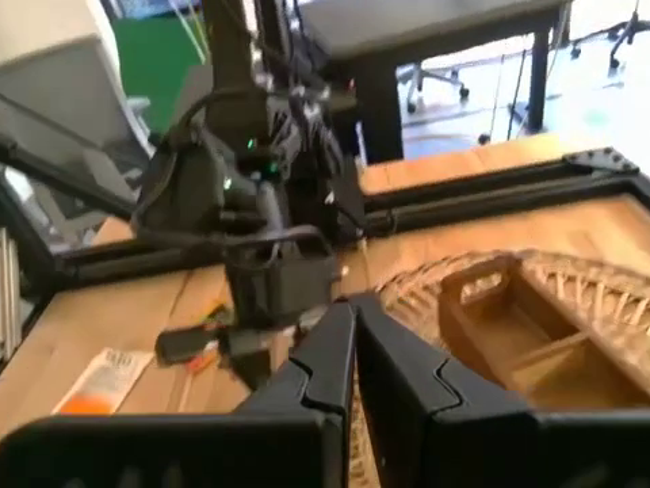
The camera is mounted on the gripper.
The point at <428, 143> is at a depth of eight feet.
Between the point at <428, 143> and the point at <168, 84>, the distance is five feet.
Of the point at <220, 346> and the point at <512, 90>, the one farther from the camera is the point at <512, 90>.
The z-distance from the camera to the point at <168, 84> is eight feet.
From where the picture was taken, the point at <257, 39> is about one foot away.
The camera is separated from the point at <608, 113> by eight feet.
